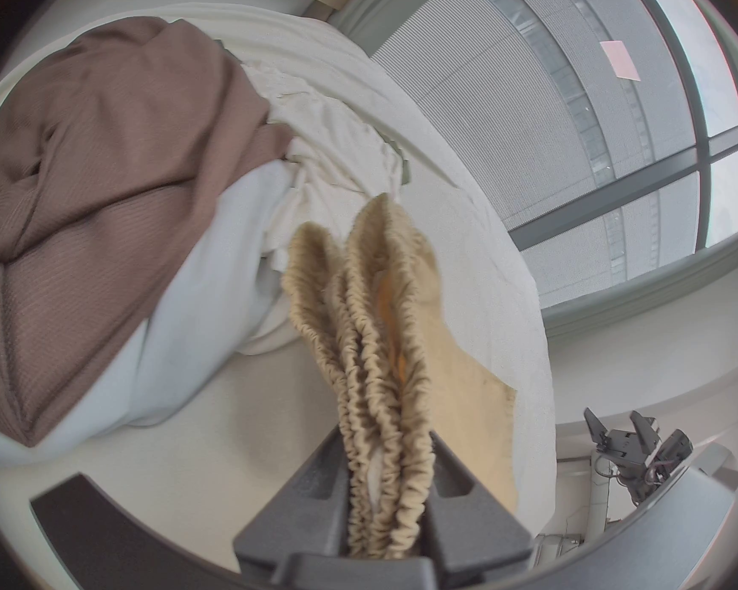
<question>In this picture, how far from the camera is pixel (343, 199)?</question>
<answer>I'd say 17.7 centimeters.</answer>
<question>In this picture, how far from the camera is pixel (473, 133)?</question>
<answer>I'd say 90.4 centimeters.</answer>
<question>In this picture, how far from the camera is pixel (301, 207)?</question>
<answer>I'd say 14.6 centimeters.</answer>
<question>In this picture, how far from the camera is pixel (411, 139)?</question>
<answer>I'd say 43.5 centimeters.</answer>
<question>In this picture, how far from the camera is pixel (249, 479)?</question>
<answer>I'd say 9.8 centimeters.</answer>
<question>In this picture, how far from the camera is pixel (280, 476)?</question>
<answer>I'd say 11.0 centimeters.</answer>
